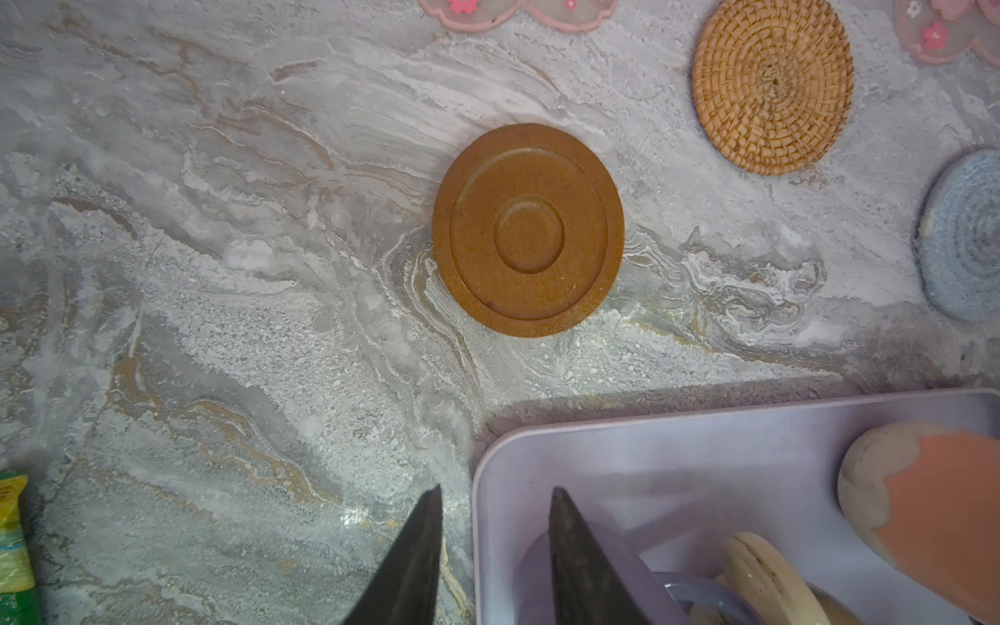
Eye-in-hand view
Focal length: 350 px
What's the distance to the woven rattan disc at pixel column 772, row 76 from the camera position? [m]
0.214 m
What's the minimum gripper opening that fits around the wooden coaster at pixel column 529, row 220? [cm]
10.7 cm
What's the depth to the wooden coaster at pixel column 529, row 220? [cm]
19.9 cm
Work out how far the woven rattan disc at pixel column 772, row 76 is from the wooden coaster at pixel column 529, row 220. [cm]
17.4 cm
